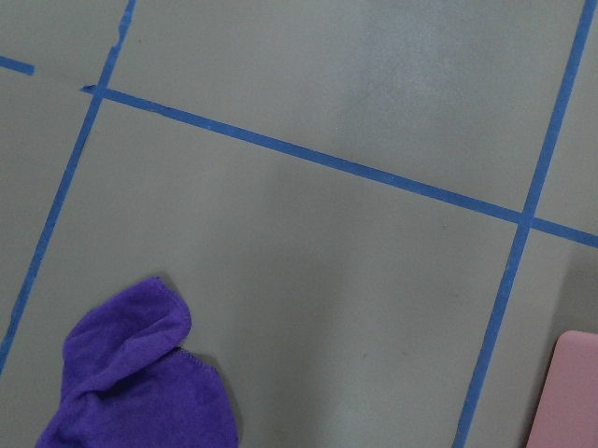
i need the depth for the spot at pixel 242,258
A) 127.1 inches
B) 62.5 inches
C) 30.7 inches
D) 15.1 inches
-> D
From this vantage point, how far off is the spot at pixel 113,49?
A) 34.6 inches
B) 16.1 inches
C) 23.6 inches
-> B
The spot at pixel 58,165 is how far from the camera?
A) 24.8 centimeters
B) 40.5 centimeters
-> B
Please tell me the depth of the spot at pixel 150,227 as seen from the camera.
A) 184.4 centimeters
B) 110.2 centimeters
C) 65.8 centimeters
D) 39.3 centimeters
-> D
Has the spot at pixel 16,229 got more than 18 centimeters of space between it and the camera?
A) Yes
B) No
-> A
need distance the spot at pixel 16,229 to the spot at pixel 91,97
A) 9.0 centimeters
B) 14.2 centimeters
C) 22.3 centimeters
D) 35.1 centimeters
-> B
